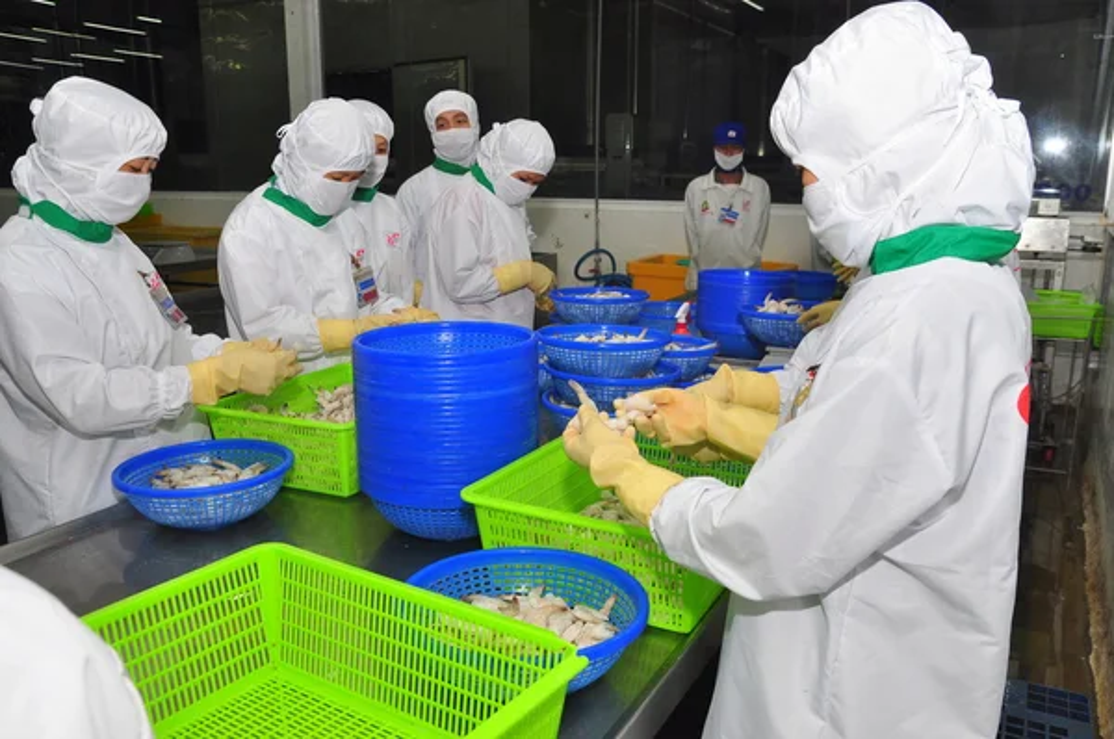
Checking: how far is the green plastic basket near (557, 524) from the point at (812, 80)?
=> 0.63 metres.
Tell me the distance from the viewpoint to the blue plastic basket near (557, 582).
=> 1.59 metres.
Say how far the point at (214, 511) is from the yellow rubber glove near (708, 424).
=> 0.69 metres.
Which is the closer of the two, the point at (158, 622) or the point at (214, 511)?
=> The point at (158, 622).
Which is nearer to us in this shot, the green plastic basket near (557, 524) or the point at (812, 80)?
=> The point at (812, 80).
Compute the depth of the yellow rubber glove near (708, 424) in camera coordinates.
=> 1.74 metres.
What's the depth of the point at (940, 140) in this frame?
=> 1.36 metres.
